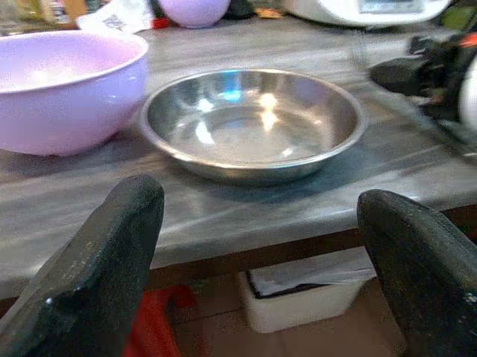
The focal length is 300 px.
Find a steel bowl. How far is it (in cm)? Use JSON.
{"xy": [252, 123], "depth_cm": 25.3}
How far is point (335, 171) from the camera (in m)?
0.214
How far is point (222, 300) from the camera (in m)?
0.906
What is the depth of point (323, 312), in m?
0.829
